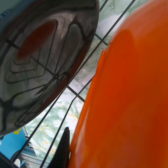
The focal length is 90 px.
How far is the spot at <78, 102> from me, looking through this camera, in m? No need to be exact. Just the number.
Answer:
0.22
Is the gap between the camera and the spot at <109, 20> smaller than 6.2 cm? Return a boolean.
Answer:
false
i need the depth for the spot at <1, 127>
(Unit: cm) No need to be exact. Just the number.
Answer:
8
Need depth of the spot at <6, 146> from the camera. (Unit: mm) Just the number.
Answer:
339
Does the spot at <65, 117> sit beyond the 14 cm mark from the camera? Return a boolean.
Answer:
true
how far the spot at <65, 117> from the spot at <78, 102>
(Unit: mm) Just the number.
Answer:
64
